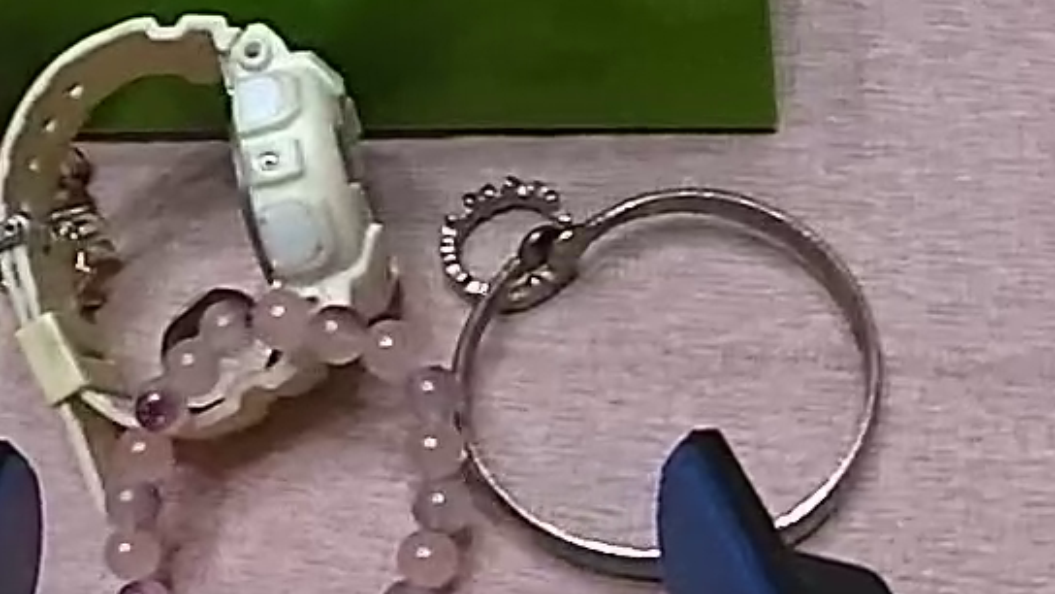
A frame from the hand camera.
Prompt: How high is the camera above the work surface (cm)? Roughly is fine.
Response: 16

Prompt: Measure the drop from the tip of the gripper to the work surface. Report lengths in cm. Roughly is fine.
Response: 4

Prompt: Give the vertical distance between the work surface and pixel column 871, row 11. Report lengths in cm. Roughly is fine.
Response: 0

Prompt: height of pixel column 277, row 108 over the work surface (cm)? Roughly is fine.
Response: 4

